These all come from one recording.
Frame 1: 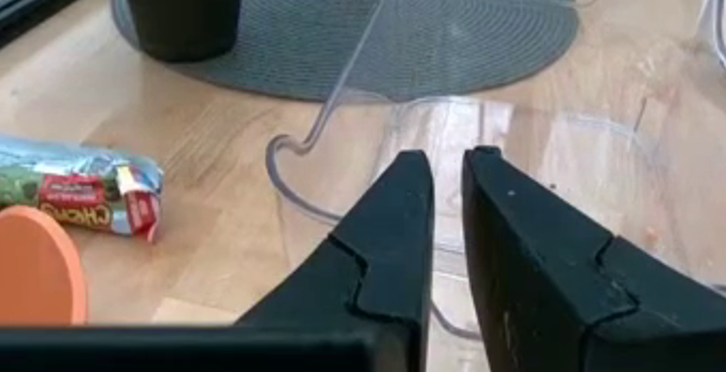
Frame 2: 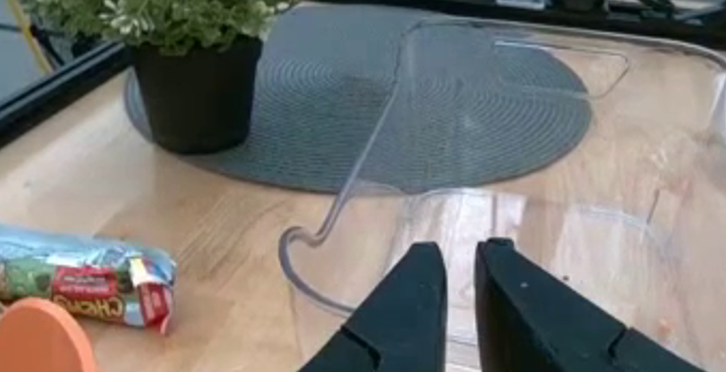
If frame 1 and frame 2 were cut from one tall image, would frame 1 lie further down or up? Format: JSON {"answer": "down"}
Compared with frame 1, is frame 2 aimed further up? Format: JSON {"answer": "yes"}
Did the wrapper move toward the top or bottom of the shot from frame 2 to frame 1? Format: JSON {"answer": "top"}
